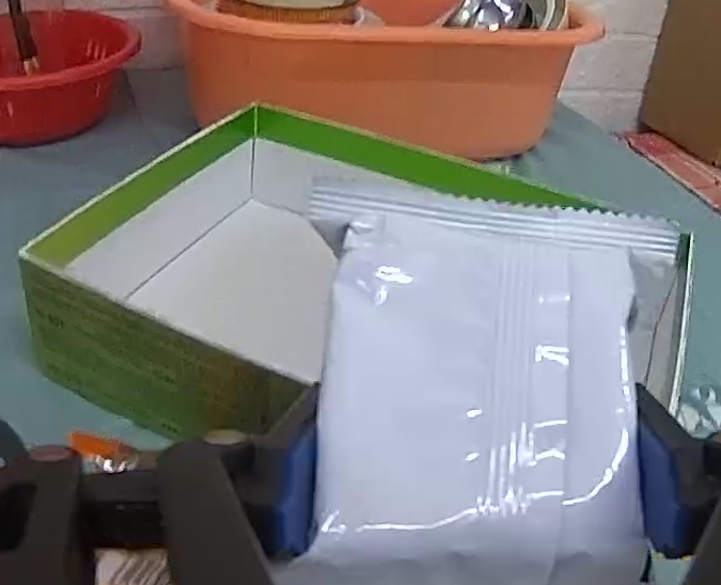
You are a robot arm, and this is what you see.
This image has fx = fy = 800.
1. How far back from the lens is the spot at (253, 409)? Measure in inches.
12.0 in or so.
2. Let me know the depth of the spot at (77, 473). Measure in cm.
The camera is 9.7 cm from the spot at (77, 473).
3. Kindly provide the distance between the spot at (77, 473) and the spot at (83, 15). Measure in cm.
Straight line: 62.0 cm.
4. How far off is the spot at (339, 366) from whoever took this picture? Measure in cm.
Roughly 13.2 cm.
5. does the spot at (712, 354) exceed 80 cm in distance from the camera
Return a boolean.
false
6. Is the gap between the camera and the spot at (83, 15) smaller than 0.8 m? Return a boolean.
true
